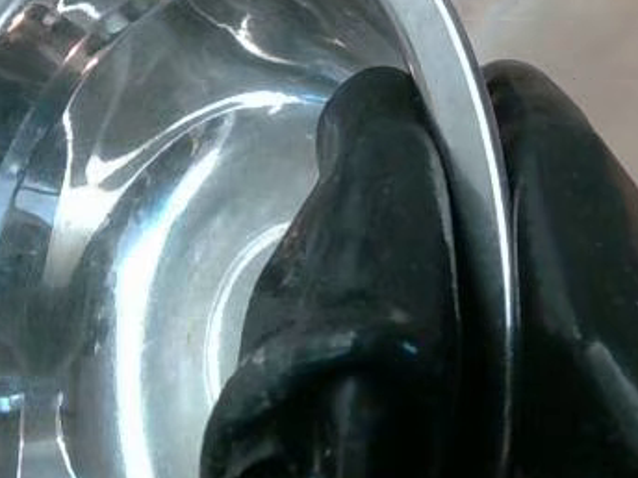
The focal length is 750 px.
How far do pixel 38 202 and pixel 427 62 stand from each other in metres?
0.123

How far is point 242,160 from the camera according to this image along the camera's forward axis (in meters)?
0.154

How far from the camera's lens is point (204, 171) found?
0.525 ft

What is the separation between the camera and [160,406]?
6.41 inches

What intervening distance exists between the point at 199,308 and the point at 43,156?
0.047 m

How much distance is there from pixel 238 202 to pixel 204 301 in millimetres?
21

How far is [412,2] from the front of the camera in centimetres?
7.4

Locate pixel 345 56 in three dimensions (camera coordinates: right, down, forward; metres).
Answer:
(0.004, -0.031, 0.129)

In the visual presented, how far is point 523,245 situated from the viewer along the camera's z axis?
0.201ft

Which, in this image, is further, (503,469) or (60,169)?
(60,169)

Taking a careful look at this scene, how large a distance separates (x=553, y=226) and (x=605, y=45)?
184 mm

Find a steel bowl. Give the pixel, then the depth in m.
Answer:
(108, 260), 0.171 m

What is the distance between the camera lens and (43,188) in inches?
6.74

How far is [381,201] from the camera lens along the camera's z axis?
0.061m

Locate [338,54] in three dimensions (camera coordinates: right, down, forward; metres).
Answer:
(0.003, -0.032, 0.130)

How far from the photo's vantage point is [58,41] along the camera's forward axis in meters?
0.153

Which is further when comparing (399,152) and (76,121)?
(76,121)
